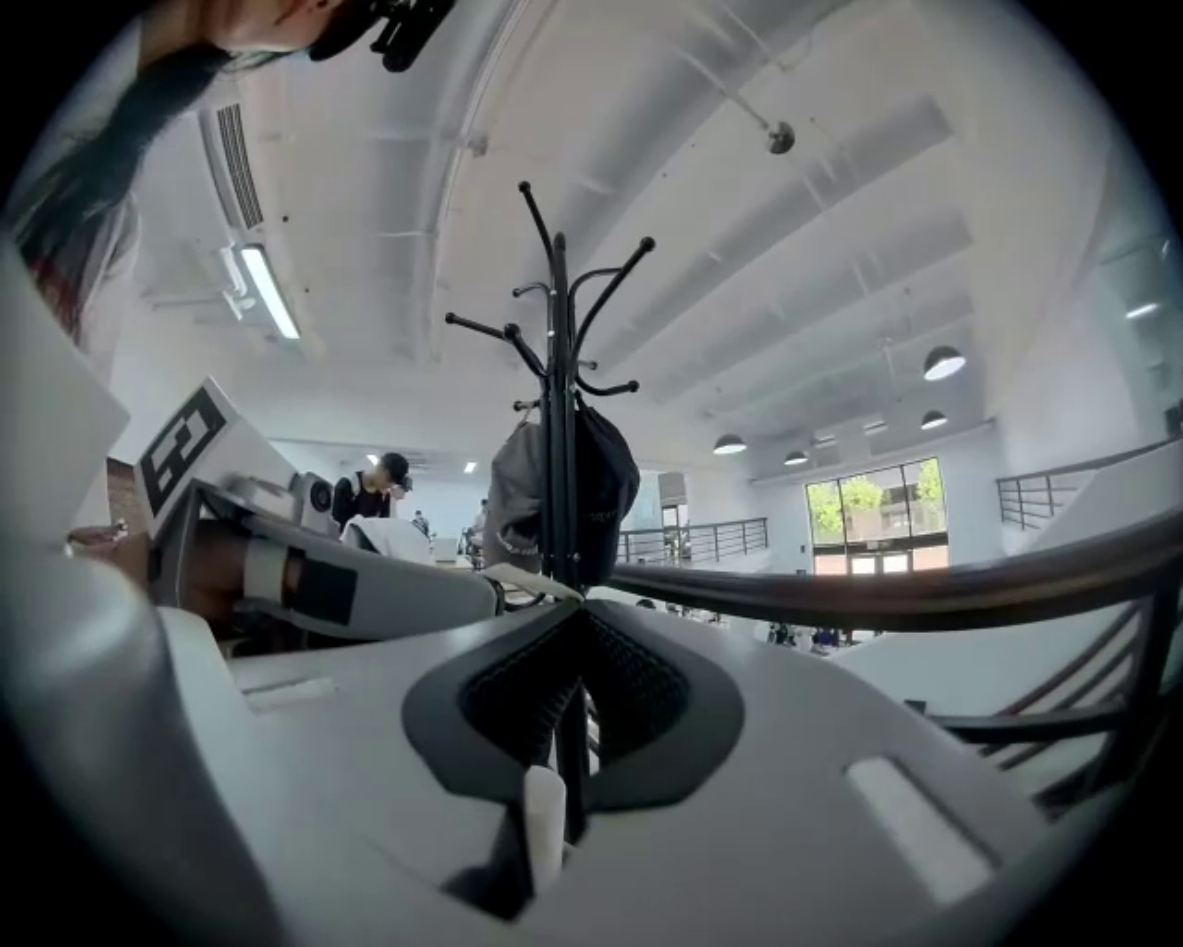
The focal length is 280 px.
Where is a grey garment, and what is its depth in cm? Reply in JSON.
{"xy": [514, 491], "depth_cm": 39.4}
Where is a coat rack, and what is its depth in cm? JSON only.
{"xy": [561, 380], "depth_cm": 39.9}
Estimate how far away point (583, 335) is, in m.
0.399
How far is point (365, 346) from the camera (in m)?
2.915
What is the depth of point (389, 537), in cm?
86.7
